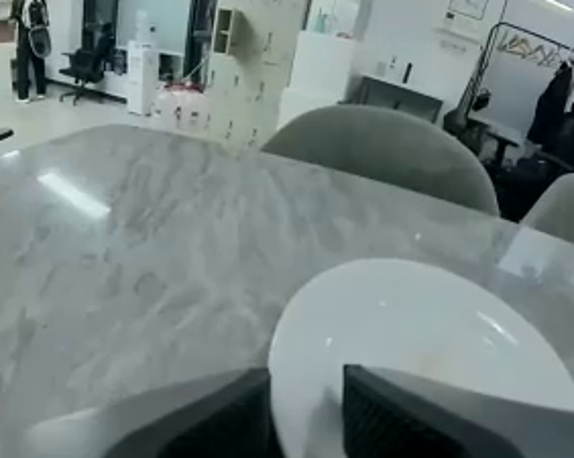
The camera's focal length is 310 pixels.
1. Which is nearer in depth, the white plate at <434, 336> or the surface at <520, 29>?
white plate at <434, 336>
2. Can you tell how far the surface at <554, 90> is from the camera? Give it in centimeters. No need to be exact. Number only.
182
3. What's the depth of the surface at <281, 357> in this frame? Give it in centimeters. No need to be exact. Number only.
12
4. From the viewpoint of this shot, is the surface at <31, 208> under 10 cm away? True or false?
False
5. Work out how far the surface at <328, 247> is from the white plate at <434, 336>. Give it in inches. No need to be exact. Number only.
3
